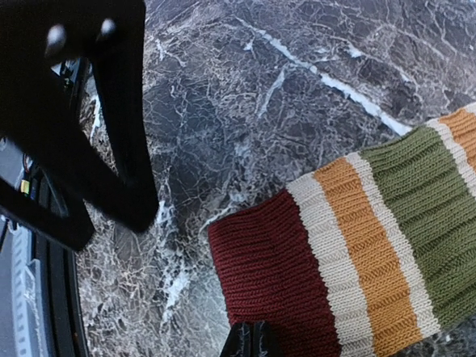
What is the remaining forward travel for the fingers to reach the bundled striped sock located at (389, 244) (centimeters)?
0.8 cm.
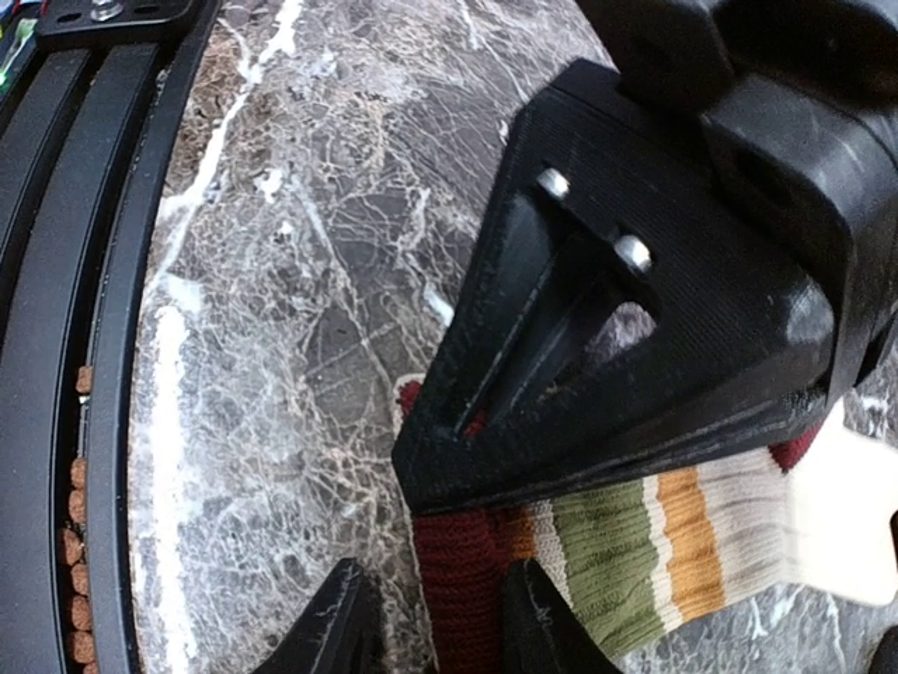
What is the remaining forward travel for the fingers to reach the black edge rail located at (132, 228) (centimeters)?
5.1 cm.
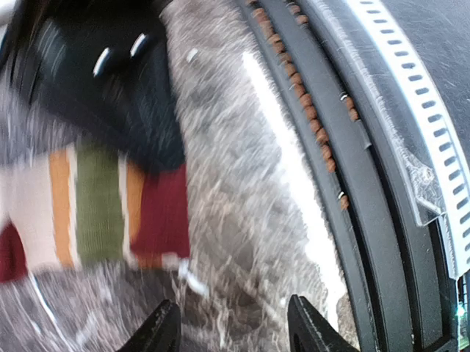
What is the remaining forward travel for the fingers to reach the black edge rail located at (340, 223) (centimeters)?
4.8 cm.
